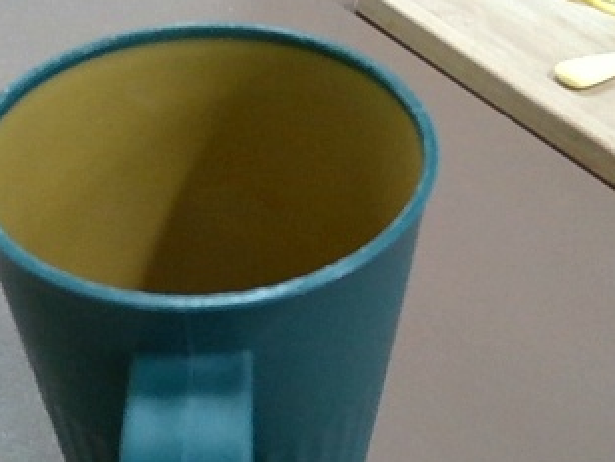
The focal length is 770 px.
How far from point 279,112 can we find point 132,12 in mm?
275

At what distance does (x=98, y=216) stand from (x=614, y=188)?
0.319 m

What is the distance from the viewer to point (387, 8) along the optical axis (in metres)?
0.476

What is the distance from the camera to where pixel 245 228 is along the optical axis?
0.183 metres

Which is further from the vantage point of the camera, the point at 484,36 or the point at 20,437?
the point at 484,36

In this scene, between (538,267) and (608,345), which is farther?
(538,267)

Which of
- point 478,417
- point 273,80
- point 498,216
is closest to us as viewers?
point 273,80

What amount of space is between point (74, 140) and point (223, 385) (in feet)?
0.233

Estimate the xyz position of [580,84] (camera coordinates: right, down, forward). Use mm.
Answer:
(150, -80, 447)

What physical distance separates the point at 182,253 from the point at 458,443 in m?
0.118

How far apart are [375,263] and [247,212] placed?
0.227 ft

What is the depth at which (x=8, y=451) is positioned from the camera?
198 millimetres

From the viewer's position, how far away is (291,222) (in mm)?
179

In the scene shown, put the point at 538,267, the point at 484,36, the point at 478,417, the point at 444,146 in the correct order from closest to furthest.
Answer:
the point at 478,417
the point at 538,267
the point at 444,146
the point at 484,36

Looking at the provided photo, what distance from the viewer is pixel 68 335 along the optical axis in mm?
114

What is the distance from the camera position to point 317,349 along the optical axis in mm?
118

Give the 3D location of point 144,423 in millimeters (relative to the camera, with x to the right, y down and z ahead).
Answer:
(-22, 26, 101)

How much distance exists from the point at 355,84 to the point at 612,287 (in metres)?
0.227

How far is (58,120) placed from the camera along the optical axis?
0.488 feet

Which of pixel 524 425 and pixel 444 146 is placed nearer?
pixel 524 425

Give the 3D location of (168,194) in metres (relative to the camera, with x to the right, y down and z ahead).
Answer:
(-0.032, -0.008, 0.174)

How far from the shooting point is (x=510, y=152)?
0.408 m

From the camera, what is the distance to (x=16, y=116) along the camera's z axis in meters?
0.139
